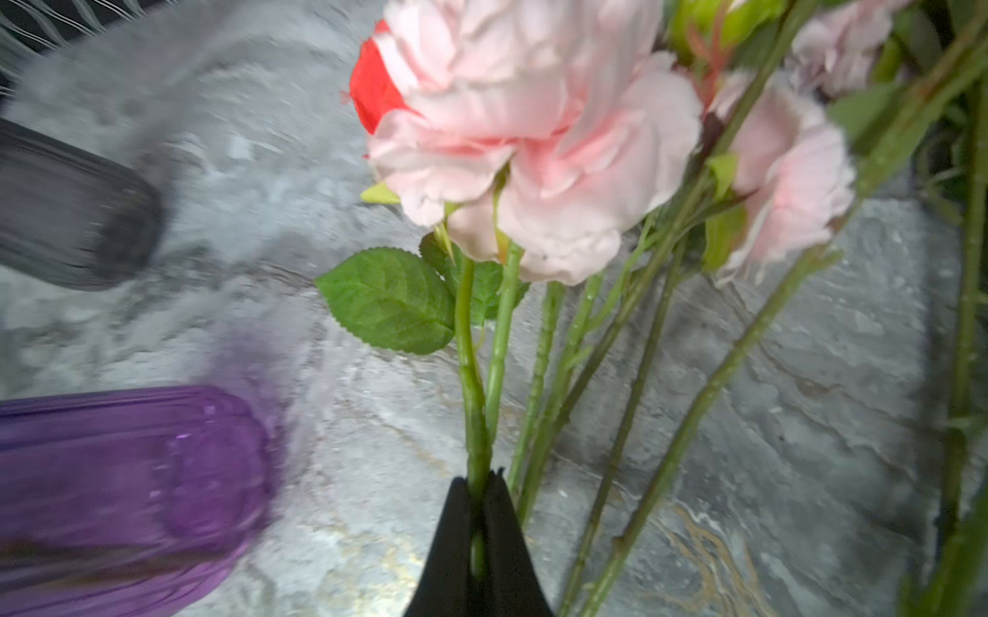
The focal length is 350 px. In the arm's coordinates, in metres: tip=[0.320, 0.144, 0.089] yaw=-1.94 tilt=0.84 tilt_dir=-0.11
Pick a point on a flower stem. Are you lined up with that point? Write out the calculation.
Flower stem: pixel (571, 592)
Going straight down, the gripper lands at: (481, 499)
Error right in the picture ~ 0.017 m
Error up in the picture ~ -0.045 m
Picture right, in the arm's axes = (cos(yaw), sin(yaw)) = (cos(-1.94), sin(-1.94)) = (-0.361, -0.933)
Picture up, in the arm's axes = (-sin(yaw), cos(yaw)) = (0.933, -0.361)
Move = error right * picture right + error up * picture up = 0.017 * (-0.361, -0.933) + (-0.045) * (0.933, -0.361) = (-0.048, 0.000) m
New position = tip + move = (0.320, 0.144) + (-0.048, 0.000) = (0.272, 0.144) m
Distance to move = sqrt((-0.048)**2 + 0.000**2) = 0.048 m
Lined up (within 0.02 m)? 0.048 >= 0.02, so no
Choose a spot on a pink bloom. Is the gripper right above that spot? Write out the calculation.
Pink bloom: pixel (794, 178)
Going straight down, the gripper lands at: (481, 499)
Error right in the picture ~ 0.100 m
Error up in the picture ~ 0.088 m
Picture right, in the arm's axes = (cos(yaw), sin(yaw)) = (cos(-1.94), sin(-1.94)) = (-0.361, -0.933)
Picture up, in the arm's axes = (-sin(yaw), cos(yaw)) = (0.933, -0.361)
Move = error right * picture right + error up * picture up = 0.100 * (-0.361, -0.933) + 0.088 * (0.933, -0.361) = (0.046, -0.125) m
New position = tip + move = (0.320, 0.144) + (0.046, -0.125) = (0.366, 0.019) m
Distance to move = sqrt(0.046**2 + (-0.125)**2) = 0.133 m
Lined up (within 0.02 m)? 0.133 >= 0.02, so no
